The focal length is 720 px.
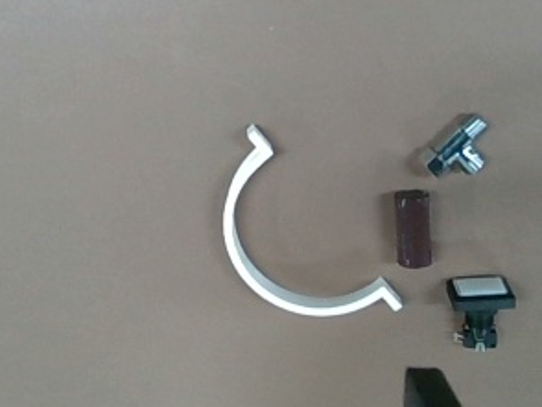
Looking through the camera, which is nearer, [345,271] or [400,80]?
[400,80]

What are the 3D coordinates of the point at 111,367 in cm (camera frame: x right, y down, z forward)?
(-14.8, 15.1, 67.0)

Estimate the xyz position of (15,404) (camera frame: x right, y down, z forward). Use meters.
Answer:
(-0.243, 0.190, 0.685)

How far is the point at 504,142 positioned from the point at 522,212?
0.063 metres

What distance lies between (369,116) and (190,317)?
0.788ft

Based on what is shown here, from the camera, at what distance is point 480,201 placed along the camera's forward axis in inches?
24.22

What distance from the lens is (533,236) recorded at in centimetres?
62.2

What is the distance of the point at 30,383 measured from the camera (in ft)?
2.226

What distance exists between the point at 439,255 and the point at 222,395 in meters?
0.236

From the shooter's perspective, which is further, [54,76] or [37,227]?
[37,227]

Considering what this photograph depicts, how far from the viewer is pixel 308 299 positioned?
64.0 cm

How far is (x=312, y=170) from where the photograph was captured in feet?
2.007

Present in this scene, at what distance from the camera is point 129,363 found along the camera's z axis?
66.9 centimetres

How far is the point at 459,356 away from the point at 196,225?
26.1cm

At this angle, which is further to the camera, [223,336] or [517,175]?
[223,336]

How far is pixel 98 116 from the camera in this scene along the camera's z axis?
0.605m

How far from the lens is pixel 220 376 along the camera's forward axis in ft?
2.195

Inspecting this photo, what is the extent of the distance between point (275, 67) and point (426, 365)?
299 millimetres

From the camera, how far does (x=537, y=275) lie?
2.074ft

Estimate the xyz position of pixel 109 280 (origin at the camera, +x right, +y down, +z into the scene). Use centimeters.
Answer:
(-14.6, 6.9, 64.6)

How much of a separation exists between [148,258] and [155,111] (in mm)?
133
